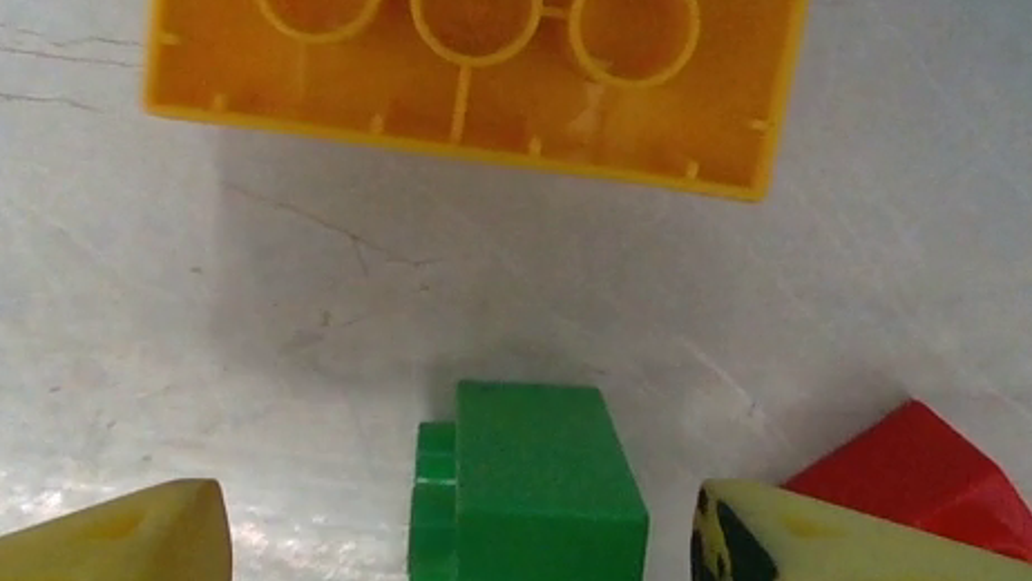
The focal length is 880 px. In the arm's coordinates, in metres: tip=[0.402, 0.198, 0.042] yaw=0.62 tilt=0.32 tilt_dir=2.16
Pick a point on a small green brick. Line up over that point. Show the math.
Small green brick: at (526, 550)
Going straight down, the gripper lands at: (459, 526)
Gap right in the picture ≈ 0.006 m
Gap up in the picture ≈ 0.000 m
Picture right, in the arm's axes = (cos(yaw), sin(yaw)) = (cos(0.62), sin(0.62)) = (0.814, 0.581)
Picture up, in the arm's axes = (-sin(yaw), cos(yaw)) = (-0.581, 0.814)
Move = gap right × picture right + gap up × picture up = 0.006 × (0.814, 0.581) + 0.000 × (-0.581, 0.814) = (0.005, 0.003) m
New position = tip + move = (0.402, 0.198) + (0.005, 0.003) = (0.407, 0.201) m
Distance to move = √(0.005² + 0.003²) = 0.006 m
Already lined up (within 0.02 m)? 0.006 < 0.02, so yes
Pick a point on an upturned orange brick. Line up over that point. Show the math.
Upturned orange brick: at (479, 27)
Going straight down, the gripper lands at: (459, 526)
Gap right in the picture ≈ 0.003 m
Gap up in the picture ≈ 0.053 m
Picture right, in the arm's axes = (cos(yaw), sin(yaw)) = (cos(0.62), sin(0.62)) = (0.814, 0.581)
Picture up, in the arm's axes = (-sin(yaw), cos(yaw)) = (-0.581, 0.814)
Move = gap right × picture right + gap up × picture up = 0.003 × (0.814, 0.581) + 0.053 × (-0.581, 0.814) = (-0.028, 0.045) m
New position = tip + move = (0.402, 0.198) + (-0.028, 0.045) = (0.374, 0.243) m
Distance to move = √((-0.028)² + 0.045²) = 0.053 m
Already lined up (within 0.02 m)? 0.053 ≥ 0.02, so no
